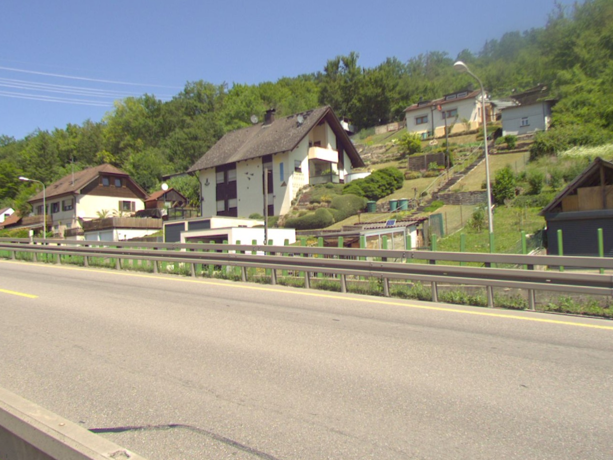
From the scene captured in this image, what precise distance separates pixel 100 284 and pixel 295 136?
34041mm

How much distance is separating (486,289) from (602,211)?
1414 centimetres

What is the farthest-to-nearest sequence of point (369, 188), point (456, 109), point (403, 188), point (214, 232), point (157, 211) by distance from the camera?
point (456, 109) → point (157, 211) → point (403, 188) → point (369, 188) → point (214, 232)

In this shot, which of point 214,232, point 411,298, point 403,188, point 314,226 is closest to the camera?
point 411,298

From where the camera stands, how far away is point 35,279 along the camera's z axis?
524 inches

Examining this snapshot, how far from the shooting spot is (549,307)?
30.9 ft

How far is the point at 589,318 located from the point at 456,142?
55443 mm

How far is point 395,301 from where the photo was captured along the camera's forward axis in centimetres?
949

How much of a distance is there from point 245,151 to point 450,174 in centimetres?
1990

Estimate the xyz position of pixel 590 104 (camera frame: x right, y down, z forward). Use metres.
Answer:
(26.27, -11.34, 48.43)

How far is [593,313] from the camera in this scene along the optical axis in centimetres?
836

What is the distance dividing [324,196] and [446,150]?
14.6 m

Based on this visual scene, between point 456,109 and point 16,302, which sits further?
point 456,109

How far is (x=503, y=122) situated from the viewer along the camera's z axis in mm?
55945

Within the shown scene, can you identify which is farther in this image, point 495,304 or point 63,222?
point 63,222

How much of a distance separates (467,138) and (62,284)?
5568 cm

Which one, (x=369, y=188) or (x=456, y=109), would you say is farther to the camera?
(x=456, y=109)

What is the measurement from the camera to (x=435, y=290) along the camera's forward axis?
11.5 metres

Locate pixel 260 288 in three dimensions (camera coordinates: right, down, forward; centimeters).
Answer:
(-107, 130, 1132)

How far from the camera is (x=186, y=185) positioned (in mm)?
65937

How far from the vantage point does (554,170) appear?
35.4 meters

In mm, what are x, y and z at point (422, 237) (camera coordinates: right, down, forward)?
(6227, 393, 27558)

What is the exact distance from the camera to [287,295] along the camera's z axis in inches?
410
